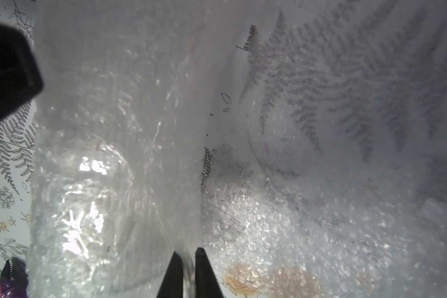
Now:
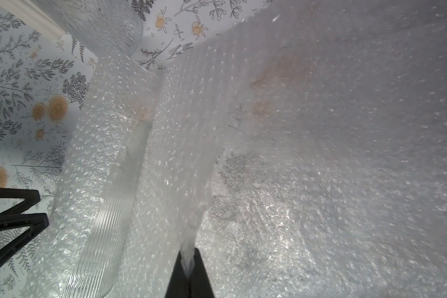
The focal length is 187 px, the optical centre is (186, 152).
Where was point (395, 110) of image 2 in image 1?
out of view
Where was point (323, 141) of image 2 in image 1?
out of view
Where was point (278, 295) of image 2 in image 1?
out of view
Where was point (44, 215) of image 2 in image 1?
moved
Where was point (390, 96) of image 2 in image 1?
out of view
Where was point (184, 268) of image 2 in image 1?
on the gripper
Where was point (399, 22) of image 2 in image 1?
out of view
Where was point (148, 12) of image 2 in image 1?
out of view
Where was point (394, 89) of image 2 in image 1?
out of view
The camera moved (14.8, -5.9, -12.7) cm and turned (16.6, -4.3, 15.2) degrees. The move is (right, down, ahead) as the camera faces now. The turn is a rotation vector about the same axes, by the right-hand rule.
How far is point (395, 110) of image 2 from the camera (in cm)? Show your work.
Match in image 1: out of view, so can't triangulate
Depth ≈ 17.9 cm
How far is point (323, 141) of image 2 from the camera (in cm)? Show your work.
Match in image 1: out of view, so can't triangulate
Depth ≈ 19.3 cm
